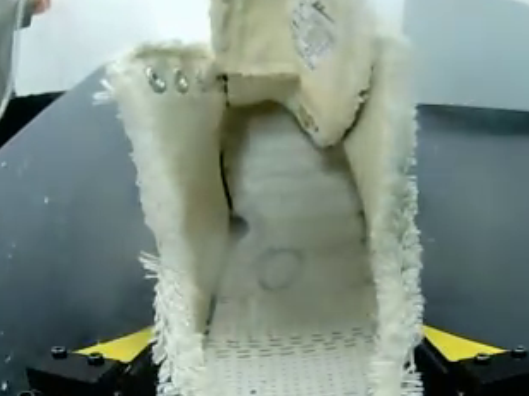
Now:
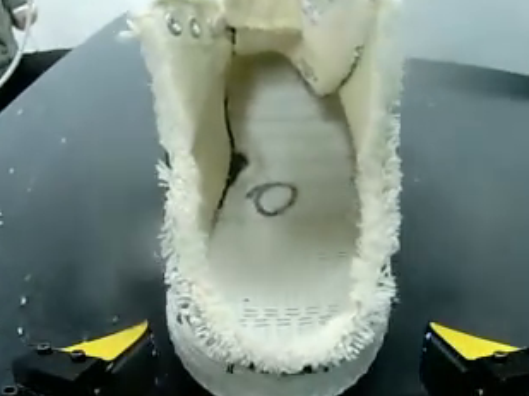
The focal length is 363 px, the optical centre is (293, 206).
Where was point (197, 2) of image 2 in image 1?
[183, 52]
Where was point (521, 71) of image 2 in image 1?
[521, 107]
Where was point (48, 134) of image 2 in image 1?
[31, 191]
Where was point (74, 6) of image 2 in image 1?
[66, 50]
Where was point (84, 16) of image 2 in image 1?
[76, 61]
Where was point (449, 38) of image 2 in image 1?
[448, 77]
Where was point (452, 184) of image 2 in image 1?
[468, 239]
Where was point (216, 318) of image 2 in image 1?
out of view
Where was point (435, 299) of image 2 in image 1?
hidden
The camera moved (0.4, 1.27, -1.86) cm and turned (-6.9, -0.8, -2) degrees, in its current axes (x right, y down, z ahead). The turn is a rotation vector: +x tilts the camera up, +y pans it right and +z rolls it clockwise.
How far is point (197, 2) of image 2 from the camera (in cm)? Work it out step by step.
Match in image 1: (183, 52)
Lens distortion: too large to triangulate
Depth ≈ 13.9 cm
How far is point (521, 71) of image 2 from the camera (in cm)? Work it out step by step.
Match in image 1: (521, 107)
Lens distortion: too large to triangulate
Depth ≈ 39.2 cm
